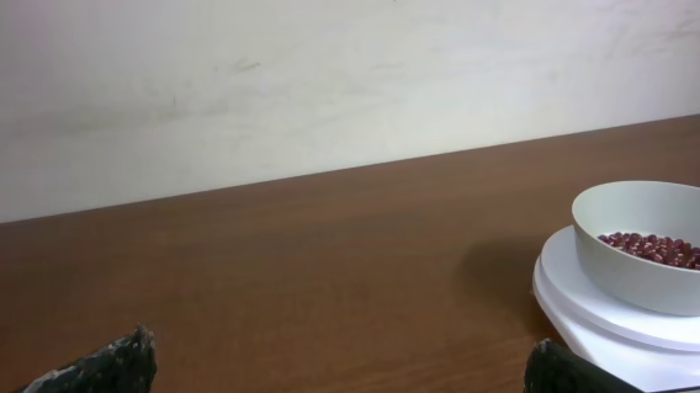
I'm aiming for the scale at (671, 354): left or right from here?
right

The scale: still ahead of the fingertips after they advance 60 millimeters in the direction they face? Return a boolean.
true

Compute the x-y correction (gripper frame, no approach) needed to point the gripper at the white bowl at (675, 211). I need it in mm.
right 259 millimeters, down 59 millimeters

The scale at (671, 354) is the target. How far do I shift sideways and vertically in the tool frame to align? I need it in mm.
right 207 millimeters, down 116 millimeters

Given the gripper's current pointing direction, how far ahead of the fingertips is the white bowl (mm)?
212 millimeters

